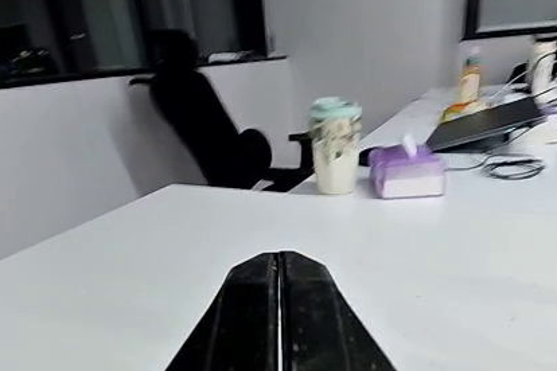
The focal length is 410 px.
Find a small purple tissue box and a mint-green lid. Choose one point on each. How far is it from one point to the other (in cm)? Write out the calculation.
Small purple tissue box: pixel (402, 175), depth ≈ 63.0 cm
Mint-green lid: pixel (327, 108), depth ≈ 63.8 cm
Difference across the image ≈ 15.7 cm
Depth difference = 63.8 - 63.0 = 0.8 cm
Distance = √(difference across the image² + depth difference²) = √(15.7² + 0.8²) = 15.7 cm
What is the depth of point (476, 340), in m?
0.332
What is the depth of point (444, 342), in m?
0.333
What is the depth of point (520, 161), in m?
0.759
